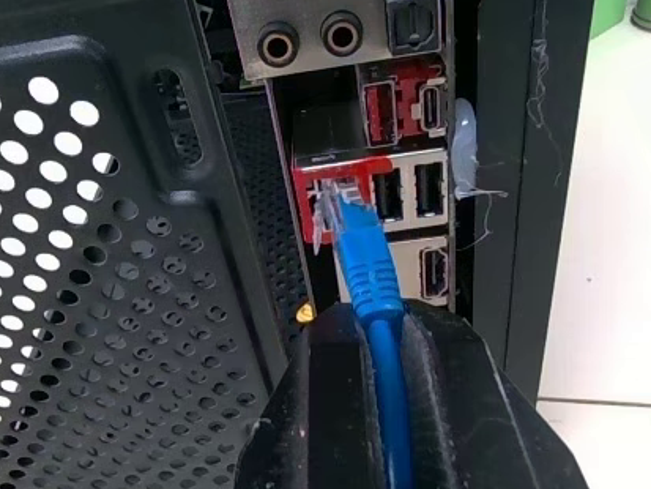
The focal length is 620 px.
The 3D distance between point (514, 267) and point (103, 71) comes to 0.10 meters.
The range from the camera to point (103, 71) is 0.11 meters.
The 3D distance between point (353, 434) and point (128, 425) comes to 0.13 meters.
The depth at point (128, 425) is 0.17 meters.
Point (514, 267) appears at a camera distance of 0.15 meters.
The photo places point (213, 458) at a depth of 0.19 meters.
The depth at point (194, 123) is 0.12 meters.
Between point (353, 434) and point (289, 2), the one that lies farther from the camera is point (289, 2).
